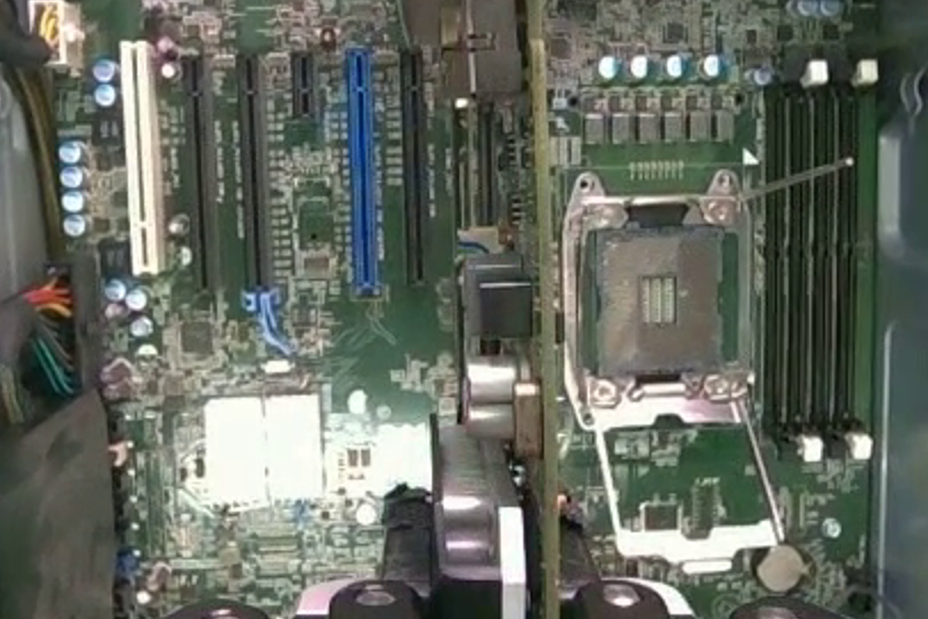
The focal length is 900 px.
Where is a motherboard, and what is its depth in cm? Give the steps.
Location: (280, 172)
Edge pixels: (98, 302), (872, 237)
Apparent size = √((872 − 98)² + (302 − 237)²) = 777 px
Actual size ≈ 30.7 cm
Distance from the camera = focal length × actual size ÷ apparent size = 900 × 30.7 ÷ 777 = 35.6 cm
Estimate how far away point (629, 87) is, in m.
0.351
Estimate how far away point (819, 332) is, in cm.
36.2
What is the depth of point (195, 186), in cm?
34.3
